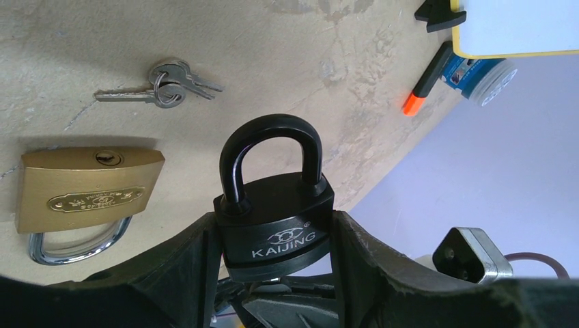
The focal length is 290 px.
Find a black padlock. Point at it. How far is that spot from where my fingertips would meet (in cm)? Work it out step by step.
Where the fingertips would meet: pixel (278, 216), depth ~ 14.8 cm
Black padlock: pixel (273, 219), depth ~ 12.6 cm
Forward = object depth - fingertip depth = 12.6 - 14.8 = -2.2 cm
Right of the fingertips ~ -0.1 cm
Down from the fingertips ~ -0.3 cm
Distance = sqrt(forward**2 + right**2 + down**2) = sqrt((-2.2)**2 + (-0.1)**2 + (-0.3)**2) = 2.2 cm
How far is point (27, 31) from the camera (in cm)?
10.8
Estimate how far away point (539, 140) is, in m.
0.583
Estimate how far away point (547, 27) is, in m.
0.253
